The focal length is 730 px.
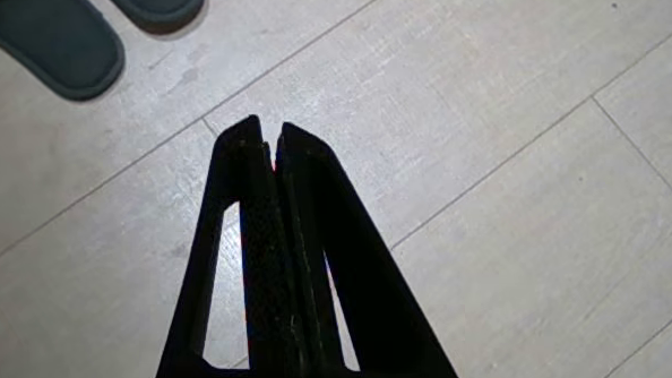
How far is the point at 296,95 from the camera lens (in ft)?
2.249

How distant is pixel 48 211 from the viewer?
0.618 m

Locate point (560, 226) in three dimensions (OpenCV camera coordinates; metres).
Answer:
(0.199, 0.033, 0.706)

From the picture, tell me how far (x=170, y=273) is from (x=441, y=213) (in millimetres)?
250

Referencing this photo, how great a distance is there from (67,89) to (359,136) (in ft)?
0.893

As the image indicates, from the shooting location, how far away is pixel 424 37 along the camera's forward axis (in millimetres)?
723

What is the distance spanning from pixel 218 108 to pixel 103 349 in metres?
0.238

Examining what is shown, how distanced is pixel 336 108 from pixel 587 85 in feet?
0.803

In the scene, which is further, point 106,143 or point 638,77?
point 638,77

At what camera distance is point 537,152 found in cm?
71.9

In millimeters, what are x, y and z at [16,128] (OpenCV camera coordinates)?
(-289, -55, 628)

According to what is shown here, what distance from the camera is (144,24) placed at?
671mm

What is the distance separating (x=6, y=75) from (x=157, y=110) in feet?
0.476

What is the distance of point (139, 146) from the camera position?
64.7cm

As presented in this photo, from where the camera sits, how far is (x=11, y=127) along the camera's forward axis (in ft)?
2.057

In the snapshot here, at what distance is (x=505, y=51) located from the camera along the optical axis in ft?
2.413

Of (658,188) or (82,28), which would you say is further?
(658,188)

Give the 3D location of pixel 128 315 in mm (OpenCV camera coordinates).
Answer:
(-178, 108, 613)

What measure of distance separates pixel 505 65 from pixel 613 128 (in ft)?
0.383

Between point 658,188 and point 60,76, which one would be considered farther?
point 658,188

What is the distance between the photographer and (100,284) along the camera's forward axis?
61.3 cm
